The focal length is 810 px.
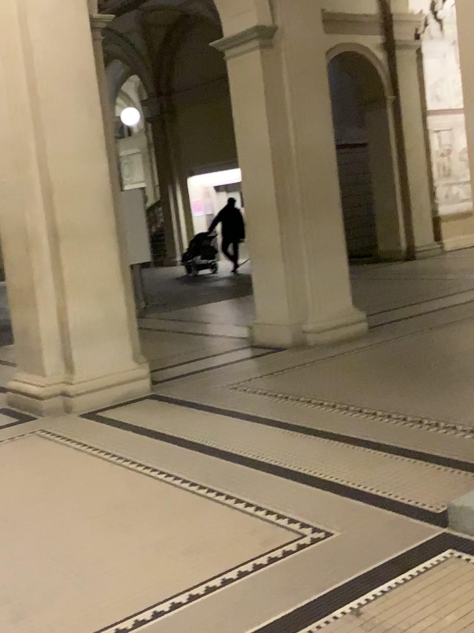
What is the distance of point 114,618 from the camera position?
10.0ft

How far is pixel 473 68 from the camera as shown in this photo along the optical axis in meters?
3.06

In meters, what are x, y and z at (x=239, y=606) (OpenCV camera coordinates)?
(0.01, 1.05, 3.03)

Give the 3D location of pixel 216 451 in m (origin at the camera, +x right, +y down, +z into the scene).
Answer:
(-0.12, 0.79, 4.84)

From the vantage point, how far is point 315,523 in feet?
12.1

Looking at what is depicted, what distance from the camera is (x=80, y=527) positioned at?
3.96 meters

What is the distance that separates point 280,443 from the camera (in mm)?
4849

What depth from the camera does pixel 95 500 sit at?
4286mm

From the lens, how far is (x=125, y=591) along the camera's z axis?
3254mm

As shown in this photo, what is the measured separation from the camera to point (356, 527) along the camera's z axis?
11.8ft

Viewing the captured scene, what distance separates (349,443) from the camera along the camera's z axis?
4723mm
